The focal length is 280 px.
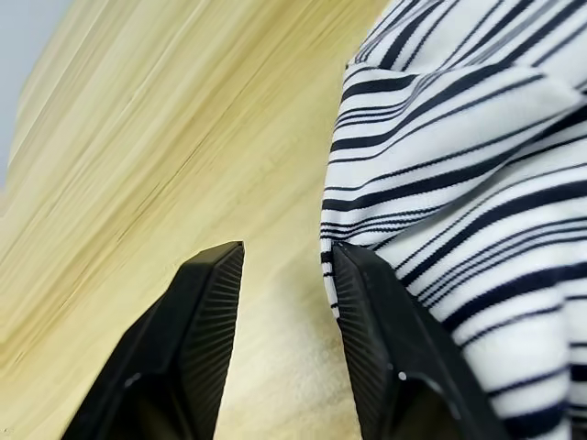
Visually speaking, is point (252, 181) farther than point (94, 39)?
No

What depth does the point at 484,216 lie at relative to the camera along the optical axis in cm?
7.3

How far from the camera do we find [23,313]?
0.798ft

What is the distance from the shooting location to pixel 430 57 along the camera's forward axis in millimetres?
94

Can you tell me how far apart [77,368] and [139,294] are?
0.074 meters

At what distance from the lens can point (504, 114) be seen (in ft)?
0.230

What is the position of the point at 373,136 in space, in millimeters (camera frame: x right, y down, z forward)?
(27, -35, 97)

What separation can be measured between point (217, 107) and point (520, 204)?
6.31 inches

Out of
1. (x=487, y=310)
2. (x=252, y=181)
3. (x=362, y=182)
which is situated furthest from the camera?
(x=252, y=181)

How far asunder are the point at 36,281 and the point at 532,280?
0.337 m

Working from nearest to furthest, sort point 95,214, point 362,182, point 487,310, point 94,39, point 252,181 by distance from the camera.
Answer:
point 487,310
point 362,182
point 252,181
point 95,214
point 94,39

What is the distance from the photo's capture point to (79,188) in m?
0.242

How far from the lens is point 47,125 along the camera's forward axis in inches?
13.65

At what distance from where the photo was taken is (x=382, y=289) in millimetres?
67

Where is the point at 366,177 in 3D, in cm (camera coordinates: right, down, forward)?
(2.3, -1.9, 9.4)

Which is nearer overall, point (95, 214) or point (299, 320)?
point (299, 320)

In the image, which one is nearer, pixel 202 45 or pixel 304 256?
pixel 304 256

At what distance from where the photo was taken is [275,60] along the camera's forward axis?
15.1 centimetres

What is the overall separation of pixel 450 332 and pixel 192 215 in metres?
0.140

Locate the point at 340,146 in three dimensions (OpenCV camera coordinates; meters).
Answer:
(0.017, -0.035, 0.108)

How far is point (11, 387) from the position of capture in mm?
228

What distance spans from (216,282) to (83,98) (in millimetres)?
341

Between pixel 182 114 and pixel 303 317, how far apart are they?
158 mm
